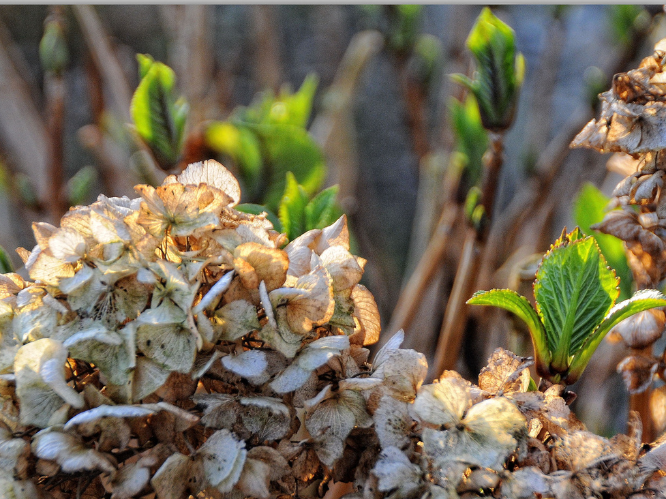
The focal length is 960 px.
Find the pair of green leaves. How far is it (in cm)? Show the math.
Pixel: (570, 307)
Edge pixels: (534, 339), (611, 268)
Size in the image = sqrt((611 - 534)^2 + (339 - 268)^2) = 105 px
Real size ≈ 3.5 cm
Distance from the camera = focal length * real size / size in the image = 960 * 3.5 / 105 = 32.0 cm
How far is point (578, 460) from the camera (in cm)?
28.7
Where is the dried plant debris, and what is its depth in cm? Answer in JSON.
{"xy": [155, 394], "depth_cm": 28.8}
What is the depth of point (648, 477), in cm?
29.3
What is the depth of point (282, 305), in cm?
28.3
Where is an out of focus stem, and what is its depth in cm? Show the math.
Pixel: (470, 264)
Edge pixels: (435, 377), (502, 133)
Size in the image = sqrt((502 - 435)^2 + (377 - 133)^2) = 253 px
Real size ≈ 10.9 cm
Distance from the camera = focal length * real size / size in the image = 960 * 10.9 / 253 = 41.4 cm
